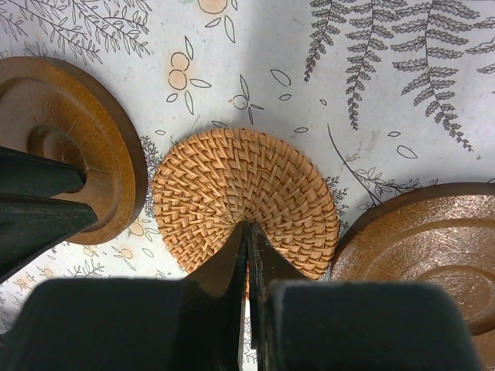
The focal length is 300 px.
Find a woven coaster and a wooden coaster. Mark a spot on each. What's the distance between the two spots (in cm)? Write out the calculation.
Woven coaster: at (224, 177), depth ≈ 14.4 cm
Wooden coaster: at (59, 115), depth ≈ 15.5 cm
Offset across the image ≈ 9.3 cm
Depth offset = 15.5 - 14.4 = 1.1 cm
Total distance = sqrt(offset across the image^2 + depth offset^2) = sqrt(9.3^2 + 1.1^2) = 9.4 cm
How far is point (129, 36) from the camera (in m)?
0.136
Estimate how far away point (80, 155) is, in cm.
16.6
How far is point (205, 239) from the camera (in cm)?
16.5
